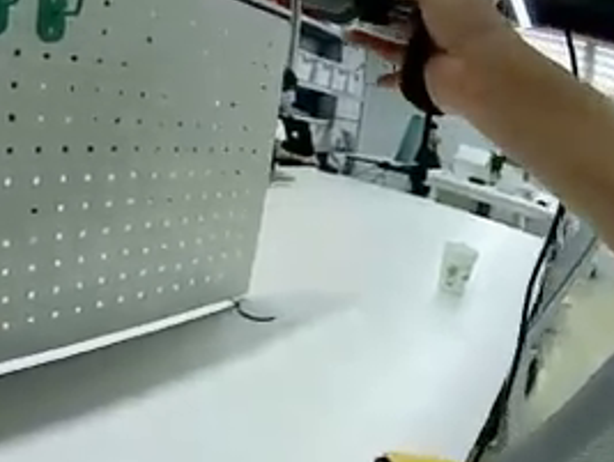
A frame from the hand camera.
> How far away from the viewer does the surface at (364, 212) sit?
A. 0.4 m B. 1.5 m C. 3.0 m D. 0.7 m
B.
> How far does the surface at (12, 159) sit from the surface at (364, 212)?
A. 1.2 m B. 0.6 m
A.
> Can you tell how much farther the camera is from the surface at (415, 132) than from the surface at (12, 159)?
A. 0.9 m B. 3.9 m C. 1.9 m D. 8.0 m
C.
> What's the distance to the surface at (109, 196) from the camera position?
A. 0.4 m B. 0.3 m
A.
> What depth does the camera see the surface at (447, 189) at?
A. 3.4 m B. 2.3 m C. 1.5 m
A.
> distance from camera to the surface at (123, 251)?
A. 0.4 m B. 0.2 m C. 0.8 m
A.
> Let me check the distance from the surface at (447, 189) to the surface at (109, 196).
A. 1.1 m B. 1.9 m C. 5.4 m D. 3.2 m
D.
